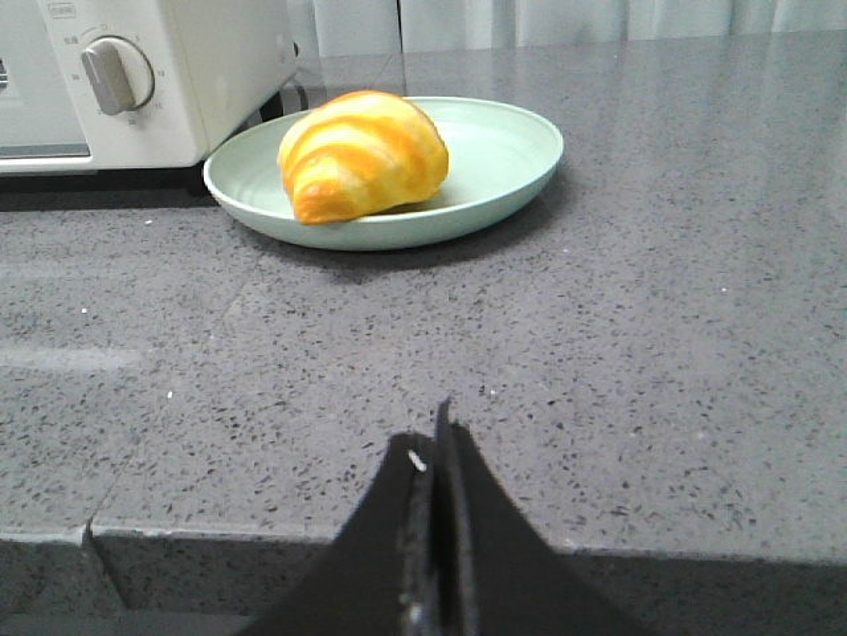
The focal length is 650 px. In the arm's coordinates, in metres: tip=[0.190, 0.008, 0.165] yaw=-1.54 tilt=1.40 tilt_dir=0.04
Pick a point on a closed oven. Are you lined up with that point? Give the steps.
Closed oven: pixel (159, 80)
Spot straight below the gripper: below the image
Error right in the image: about -0.134 m
Error up in the image: about 0.262 m
Image right, in the arm's axes = (cos(yaw), sin(yaw)) = (cos(-1.54), sin(-1.54)) = (0.031, -1.000)
Image up, in the arm's axes = (-sin(yaw), cos(yaw)) = (1.000, 0.031)
Move = error right * image right + error up * image up = -0.134 * (0.031, -1.000) + 0.262 * (1.000, 0.031) = (0.258, 0.142) m
Goal = tip + move = (0.190, 0.008) + (0.258, 0.142) = (0.448, 0.150) m
Distance to move = sqrt(0.258^2 + 0.142^2) = 0.294 m
Lined up (within 0.02 m)? 0.294 >= 0.02, so no
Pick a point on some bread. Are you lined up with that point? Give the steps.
Bread: pixel (361, 154)
Spot straight below the gripper: below the image
Error right in the image: about -0.028 m
Error up in the image: about 0.191 m
Image right, in the arm's axes = (cos(yaw), sin(yaw)) = (cos(-1.54), sin(-1.54)) = (0.031, -1.000)
Image up, in the arm's axes = (-sin(yaw), cos(yaw)) = (1.000, 0.031)
Move = error right * image right + error up * image up = -0.028 * (0.031, -1.000) + 0.191 * (1.000, 0.031) = (0.190, 0.034) m
Goal = tip + move = (0.190, 0.008) + (0.190, 0.034) = (0.380, 0.042) m
Distance to move = sqrt(0.190^2 + 0.034^2) = 0.193 m
Lined up (within 0.02 m)? 0.193 >= 0.02, so no
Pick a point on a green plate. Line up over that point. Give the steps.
Green plate: pixel (510, 160)
Spot straight below the gripper: below the image
Error right in the image: about 0.046 m
Error up in the image: about 0.290 m
Image right, in the arm's axes = (cos(yaw), sin(yaw)) = (cos(-1.54), sin(-1.54)) = (0.031, -1.000)
Image up, in the arm's axes = (-sin(yaw), cos(yaw)) = (1.000, 0.031)
Move = error right * image right + error up * image up = 0.046 * (0.031, -1.000) + 0.290 * (1.000, 0.031) = (0.291, -0.037) m
Goal = tip + move = (0.190, 0.008) + (0.291, -0.037) = (0.481, -0.029) m
Distance to move = sqrt(0.291^2 + (-0.037)^2) = 0.293 m
Lined up to begin with (within 0.02 m)? 0.293 >= 0.02, so no
